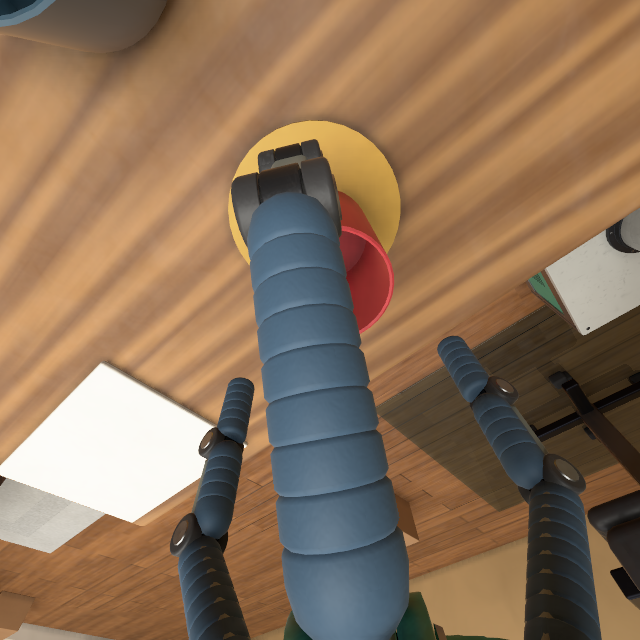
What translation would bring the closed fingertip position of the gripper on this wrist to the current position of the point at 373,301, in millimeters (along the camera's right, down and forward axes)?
(35, -12, 78)

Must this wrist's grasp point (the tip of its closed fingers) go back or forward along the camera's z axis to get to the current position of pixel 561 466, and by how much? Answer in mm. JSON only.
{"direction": "back", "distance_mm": 55}

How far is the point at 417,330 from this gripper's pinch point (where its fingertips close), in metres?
0.235

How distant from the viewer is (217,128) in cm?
26.3

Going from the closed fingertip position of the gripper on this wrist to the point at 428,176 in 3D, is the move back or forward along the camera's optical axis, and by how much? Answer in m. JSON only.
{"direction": "forward", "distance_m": 0.115}

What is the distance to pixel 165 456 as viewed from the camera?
47.8 cm

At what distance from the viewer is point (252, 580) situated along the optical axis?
2.642 m

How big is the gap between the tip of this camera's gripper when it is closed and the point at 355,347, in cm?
12.8

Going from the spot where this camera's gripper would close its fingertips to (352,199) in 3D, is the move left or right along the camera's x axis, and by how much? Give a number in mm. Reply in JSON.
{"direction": "right", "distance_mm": 22}

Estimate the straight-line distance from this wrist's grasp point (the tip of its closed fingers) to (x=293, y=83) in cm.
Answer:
19.2

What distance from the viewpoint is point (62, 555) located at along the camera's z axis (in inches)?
88.48

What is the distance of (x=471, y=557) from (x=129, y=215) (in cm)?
331.4

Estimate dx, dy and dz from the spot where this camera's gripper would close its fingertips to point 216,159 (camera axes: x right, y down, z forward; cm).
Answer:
(-9.2, -13.1, 9.9)

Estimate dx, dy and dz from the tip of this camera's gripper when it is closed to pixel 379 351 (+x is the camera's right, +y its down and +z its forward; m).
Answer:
(0.065, 0.040, 0.223)

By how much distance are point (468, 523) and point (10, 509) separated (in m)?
2.805

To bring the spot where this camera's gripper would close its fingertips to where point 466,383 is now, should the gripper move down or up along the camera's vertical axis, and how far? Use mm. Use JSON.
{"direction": "down", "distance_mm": 33}

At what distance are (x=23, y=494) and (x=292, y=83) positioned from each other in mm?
2457

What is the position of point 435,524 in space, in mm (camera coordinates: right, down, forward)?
(790, 1399, 2271)

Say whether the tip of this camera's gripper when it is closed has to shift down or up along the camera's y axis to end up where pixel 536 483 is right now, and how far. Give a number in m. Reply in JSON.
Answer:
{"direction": "down", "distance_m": 0.062}

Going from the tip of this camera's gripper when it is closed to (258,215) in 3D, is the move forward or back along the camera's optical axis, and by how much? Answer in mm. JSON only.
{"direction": "back", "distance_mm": 122}
